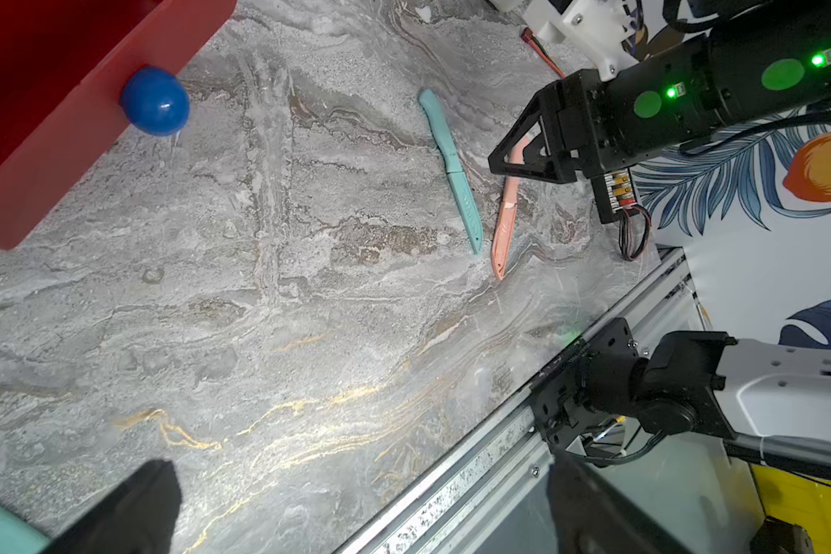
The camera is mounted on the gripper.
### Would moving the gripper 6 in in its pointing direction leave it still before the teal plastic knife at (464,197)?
yep

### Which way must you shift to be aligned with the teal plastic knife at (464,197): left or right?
right

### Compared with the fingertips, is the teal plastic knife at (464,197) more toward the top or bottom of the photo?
top

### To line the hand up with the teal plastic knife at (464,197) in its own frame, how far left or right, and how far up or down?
right by 4.1 in and down by 2.0 in

